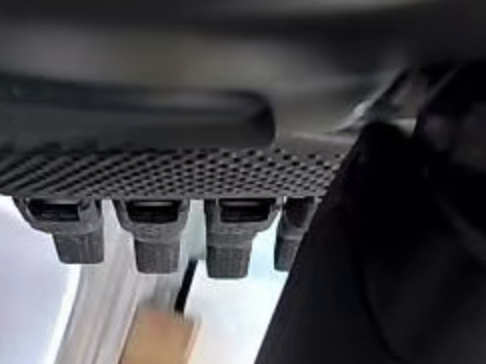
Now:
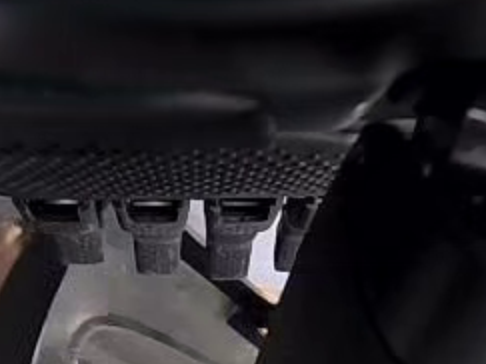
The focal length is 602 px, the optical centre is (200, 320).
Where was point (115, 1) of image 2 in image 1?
on the gripper
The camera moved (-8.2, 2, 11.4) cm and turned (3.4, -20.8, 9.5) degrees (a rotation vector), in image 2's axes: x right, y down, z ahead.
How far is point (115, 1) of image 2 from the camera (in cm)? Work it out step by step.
Match in image 1: it moves with the camera, so can't triangulate
Depth by eye ≈ 4.6 cm
